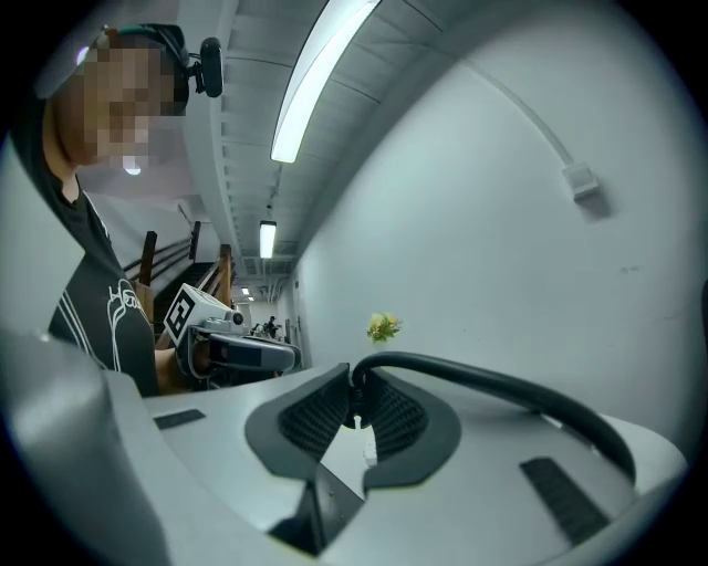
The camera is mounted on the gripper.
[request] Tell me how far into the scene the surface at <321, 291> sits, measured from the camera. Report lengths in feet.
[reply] 6.7
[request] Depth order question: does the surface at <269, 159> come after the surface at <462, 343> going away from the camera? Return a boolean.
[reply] true
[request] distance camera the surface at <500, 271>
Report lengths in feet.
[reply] 1.5
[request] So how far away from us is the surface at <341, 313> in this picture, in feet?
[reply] 5.1
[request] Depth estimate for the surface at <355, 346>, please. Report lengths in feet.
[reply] 4.4
